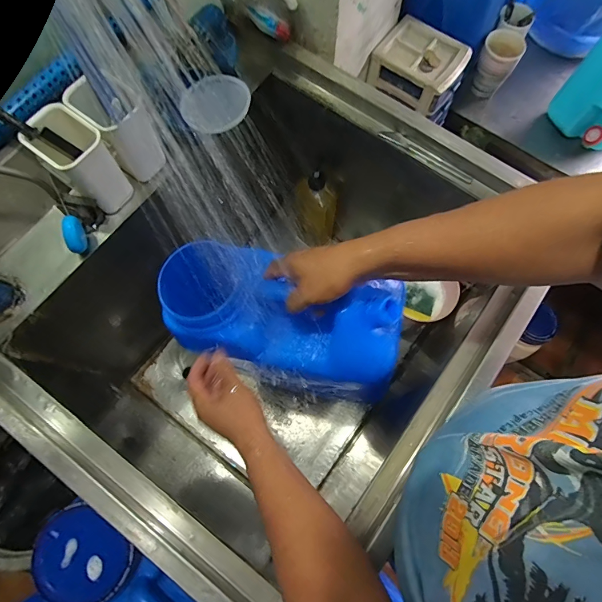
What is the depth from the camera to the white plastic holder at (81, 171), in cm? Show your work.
Opposite edges: (27, 120), (131, 198)
Real span parallel to the image plane ≈ 18.2 cm
Apparent span = sqrt((131 - 27)^2 + (198 - 120)^2) = 130 px
Focal length ≈ 350 px
Depth = focal length * real span / apparent span = 350 * 18.2 / 130 = 49.0 cm
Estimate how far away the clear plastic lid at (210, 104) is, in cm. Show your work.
Opposite edges: (179, 104), (250, 104)
Real span parallel to the image plane ≈ 11.1 cm
Apparent span = 250 - 179 = 71 px
Depth = focal length * real span / apparent span = 350 * 11.1 / 71 = 54.7 cm
